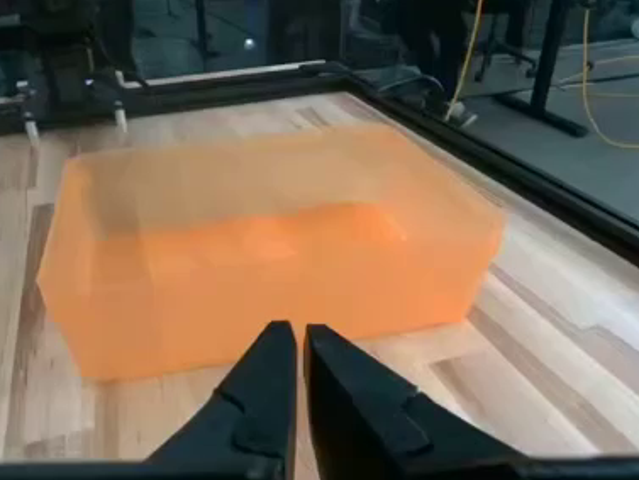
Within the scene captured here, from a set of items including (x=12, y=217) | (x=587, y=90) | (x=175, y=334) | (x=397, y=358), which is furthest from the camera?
(x=587, y=90)

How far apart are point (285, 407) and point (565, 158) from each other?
3076 millimetres

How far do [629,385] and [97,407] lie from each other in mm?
278

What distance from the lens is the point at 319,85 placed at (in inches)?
30.91

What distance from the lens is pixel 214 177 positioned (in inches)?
16.89

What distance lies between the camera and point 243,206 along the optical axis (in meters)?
0.448

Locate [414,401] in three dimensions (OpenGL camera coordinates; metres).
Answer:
(0.012, -0.021, -0.073)

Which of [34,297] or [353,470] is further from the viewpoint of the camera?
[34,297]

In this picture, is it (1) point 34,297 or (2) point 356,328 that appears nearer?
(2) point 356,328

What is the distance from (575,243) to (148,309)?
0.317m

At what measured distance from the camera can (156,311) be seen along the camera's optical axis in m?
0.270

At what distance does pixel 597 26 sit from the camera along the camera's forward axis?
4.169 m

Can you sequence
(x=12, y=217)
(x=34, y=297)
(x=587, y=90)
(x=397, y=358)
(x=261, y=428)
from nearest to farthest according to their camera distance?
(x=261, y=428) → (x=397, y=358) → (x=34, y=297) → (x=12, y=217) → (x=587, y=90)

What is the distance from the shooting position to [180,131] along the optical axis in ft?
2.128

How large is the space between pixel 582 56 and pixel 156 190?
413.6 cm

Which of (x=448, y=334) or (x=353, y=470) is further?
(x=448, y=334)

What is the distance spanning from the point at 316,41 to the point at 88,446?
9.390ft

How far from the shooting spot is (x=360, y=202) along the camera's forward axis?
47.8 cm

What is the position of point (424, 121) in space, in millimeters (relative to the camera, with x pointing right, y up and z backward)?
(115, 133, -637)

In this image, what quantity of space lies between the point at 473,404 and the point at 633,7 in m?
4.731

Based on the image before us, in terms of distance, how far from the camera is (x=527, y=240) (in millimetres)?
431

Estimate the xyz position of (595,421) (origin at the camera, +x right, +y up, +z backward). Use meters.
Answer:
(0.133, -0.089, -0.283)

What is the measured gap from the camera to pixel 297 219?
1.484 feet
